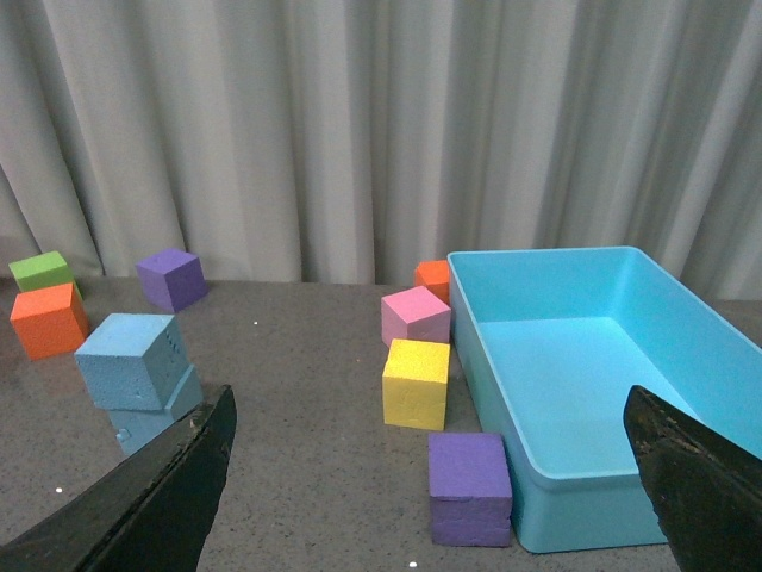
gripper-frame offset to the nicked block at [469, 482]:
right by 5.4 centimetres, down by 21.7 centimetres, forward by 14.9 centimetres
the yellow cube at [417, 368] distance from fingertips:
34.1 centimetres
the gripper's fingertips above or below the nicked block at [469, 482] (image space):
above
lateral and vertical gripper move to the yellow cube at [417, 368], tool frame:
right by 2.4 centimetres, down by 21.0 centimetres
